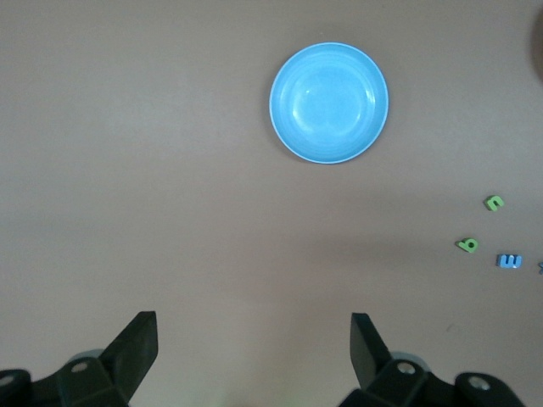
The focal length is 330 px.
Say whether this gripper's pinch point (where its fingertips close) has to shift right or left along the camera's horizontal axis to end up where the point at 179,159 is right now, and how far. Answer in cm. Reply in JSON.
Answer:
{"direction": "left", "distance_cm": 16.3}

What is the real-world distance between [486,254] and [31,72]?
2.942ft

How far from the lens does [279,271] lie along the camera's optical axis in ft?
2.066

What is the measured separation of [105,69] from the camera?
580 millimetres

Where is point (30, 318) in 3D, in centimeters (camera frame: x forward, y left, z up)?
(66.4, 49.6, -22.7)

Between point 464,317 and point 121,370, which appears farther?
point 464,317

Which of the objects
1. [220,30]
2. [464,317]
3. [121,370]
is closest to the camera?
[121,370]

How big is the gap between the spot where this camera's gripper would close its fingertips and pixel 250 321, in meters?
0.513

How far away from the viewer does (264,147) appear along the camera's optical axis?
1.947 ft

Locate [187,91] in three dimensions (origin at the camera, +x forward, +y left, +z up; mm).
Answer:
(581, 154, 206)

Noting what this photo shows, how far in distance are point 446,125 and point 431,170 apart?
0.080 meters

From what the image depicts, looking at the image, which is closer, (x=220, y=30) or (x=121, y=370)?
(x=121, y=370)

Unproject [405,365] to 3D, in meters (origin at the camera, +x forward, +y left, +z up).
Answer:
(0.105, -0.042, -0.051)

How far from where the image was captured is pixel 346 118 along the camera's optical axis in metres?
0.576

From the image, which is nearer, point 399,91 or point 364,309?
point 399,91

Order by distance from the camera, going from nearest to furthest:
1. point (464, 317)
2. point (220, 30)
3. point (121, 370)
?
point (121, 370) < point (220, 30) < point (464, 317)

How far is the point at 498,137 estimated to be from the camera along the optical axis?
0.576 metres

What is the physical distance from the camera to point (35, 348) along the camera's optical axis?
26.59 inches

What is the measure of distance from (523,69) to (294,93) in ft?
1.284

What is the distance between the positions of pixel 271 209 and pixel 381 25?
370mm

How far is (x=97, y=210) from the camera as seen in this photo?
62.3 cm

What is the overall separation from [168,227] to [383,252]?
409mm

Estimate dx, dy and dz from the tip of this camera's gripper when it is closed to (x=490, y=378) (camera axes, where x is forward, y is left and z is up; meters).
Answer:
(-0.068, -0.074, 0.012)

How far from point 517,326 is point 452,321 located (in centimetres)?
12.3

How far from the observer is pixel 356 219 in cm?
60.9

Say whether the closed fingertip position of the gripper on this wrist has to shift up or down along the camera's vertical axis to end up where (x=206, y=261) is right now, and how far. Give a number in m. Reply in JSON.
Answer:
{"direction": "down", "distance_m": 0.042}

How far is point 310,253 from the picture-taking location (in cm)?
62.2
